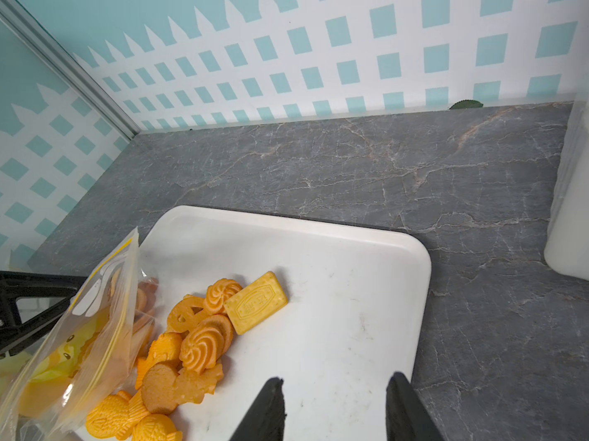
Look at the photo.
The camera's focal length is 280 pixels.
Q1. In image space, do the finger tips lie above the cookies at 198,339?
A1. No

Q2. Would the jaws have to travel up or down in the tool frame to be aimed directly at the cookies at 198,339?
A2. Down

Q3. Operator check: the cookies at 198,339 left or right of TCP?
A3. left

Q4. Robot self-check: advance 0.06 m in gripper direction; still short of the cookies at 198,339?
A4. Yes

